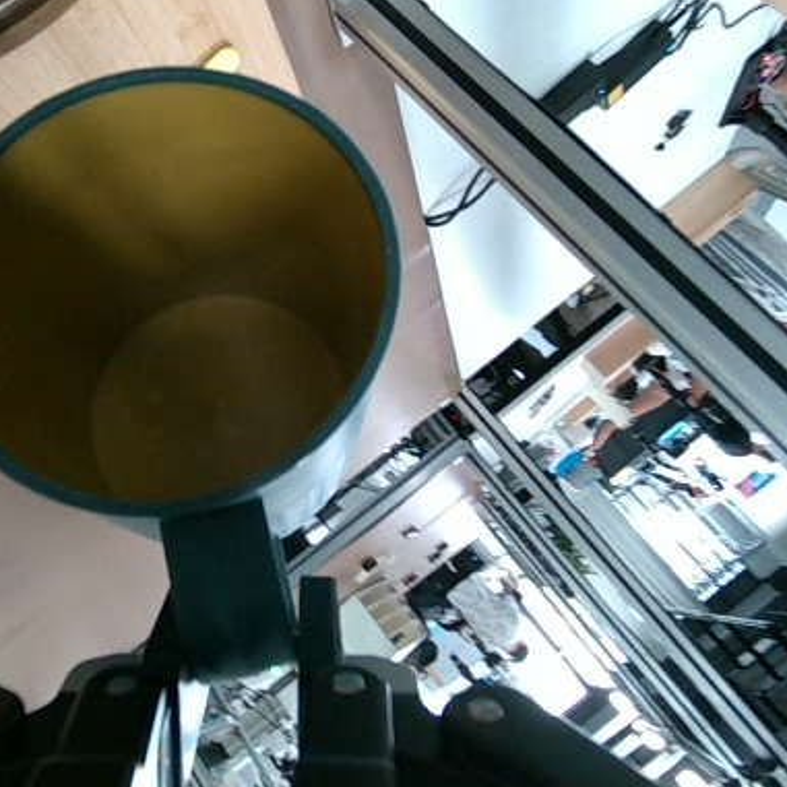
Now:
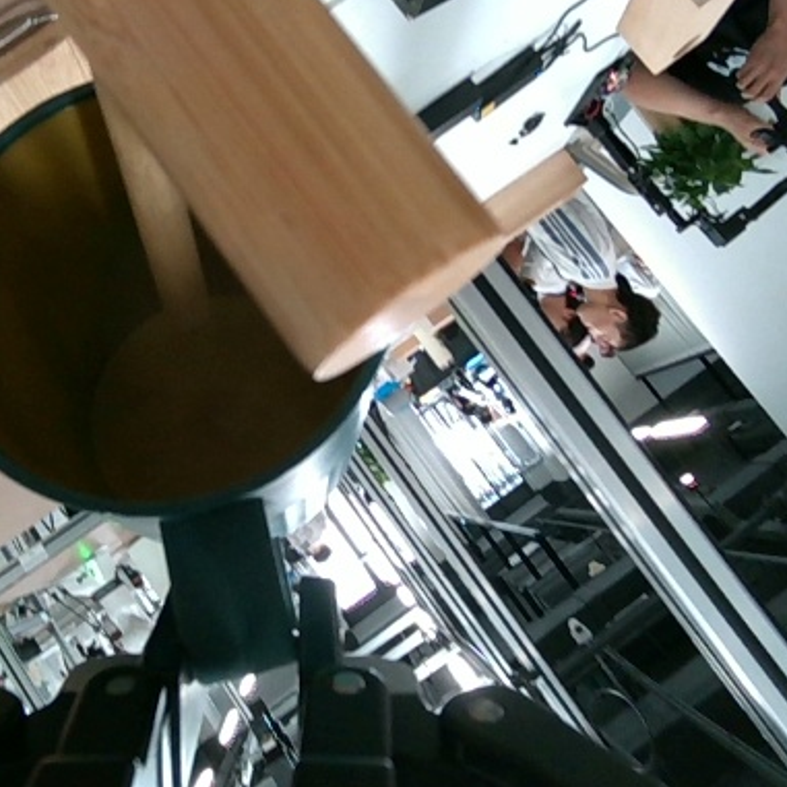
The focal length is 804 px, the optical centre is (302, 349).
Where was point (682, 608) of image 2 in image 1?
out of view
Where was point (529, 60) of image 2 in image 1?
[656, 34]
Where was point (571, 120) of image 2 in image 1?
[726, 120]
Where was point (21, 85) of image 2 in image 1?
[62, 33]
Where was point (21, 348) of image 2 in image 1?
moved
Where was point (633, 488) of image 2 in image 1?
out of view
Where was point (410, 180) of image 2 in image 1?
moved
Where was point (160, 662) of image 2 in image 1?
on the gripper
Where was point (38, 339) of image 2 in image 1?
moved
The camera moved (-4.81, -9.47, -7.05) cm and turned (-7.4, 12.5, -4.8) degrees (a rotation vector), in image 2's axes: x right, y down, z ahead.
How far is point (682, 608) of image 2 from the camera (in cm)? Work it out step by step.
In image 1: out of view, so can't triangulate
Estimated depth ≈ 51.5 cm
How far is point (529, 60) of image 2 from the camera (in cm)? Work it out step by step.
In image 1: (656, 34)
Lens distortion: small
With the camera's turn undone = (656, 34) rotated by (7.4, -12.5, 4.8) degrees = (504, -40)
Shift in y = -40 − 60 = -100 px
Pixels from centre = -40 − 349 = -389 px
Depth = (focal length × move down − pixels from centre × move ahead) ÷ shift = (804 × (-9.47) − (-389) × (-7.05)) ÷ (-100) = (-7613.88 − 2742.45) ÷ (-100) = -10356.33 ÷ (-100) = 103.6 cm
